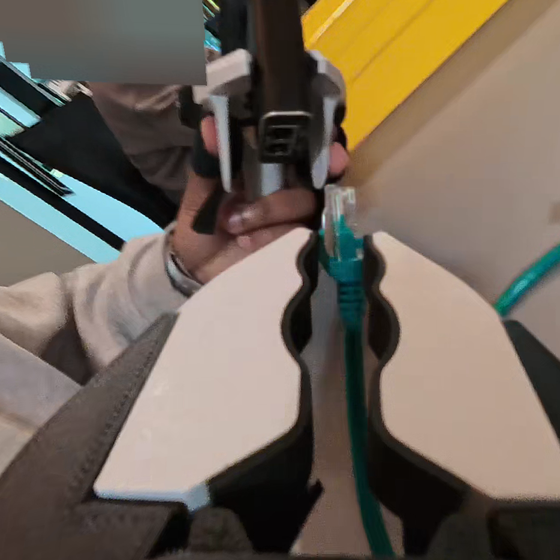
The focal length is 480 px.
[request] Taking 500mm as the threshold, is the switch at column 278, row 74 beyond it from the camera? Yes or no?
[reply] no
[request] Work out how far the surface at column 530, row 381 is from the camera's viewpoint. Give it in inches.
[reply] 3in
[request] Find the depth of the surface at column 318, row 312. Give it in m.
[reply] 0.34m
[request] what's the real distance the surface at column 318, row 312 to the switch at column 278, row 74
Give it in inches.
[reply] 7in
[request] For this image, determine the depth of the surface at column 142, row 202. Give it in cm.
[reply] 129cm
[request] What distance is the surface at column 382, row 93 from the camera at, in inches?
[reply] 18in
